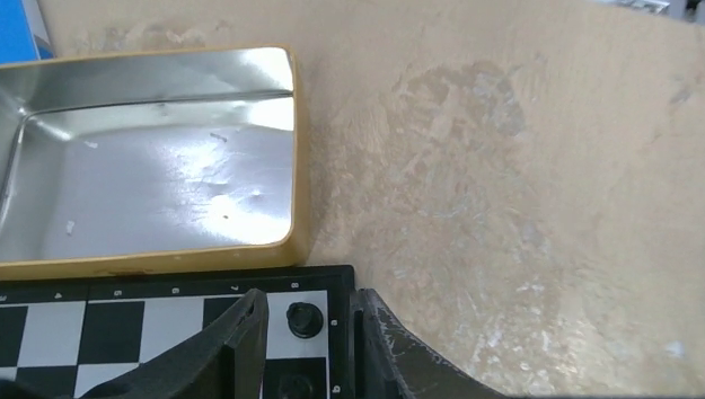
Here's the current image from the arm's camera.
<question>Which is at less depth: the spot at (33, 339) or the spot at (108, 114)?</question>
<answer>The spot at (33, 339).</answer>
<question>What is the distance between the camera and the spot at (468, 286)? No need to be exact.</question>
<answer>0.26 m.</answer>
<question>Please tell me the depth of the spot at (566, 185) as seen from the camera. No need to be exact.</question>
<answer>0.28 m.</answer>
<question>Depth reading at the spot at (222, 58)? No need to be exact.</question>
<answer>0.27 m.</answer>
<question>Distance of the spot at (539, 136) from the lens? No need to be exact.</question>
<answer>0.29 m.</answer>
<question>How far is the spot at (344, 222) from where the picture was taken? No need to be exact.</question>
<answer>0.28 m.</answer>
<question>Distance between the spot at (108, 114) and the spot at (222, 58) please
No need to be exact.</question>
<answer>0.09 m.</answer>
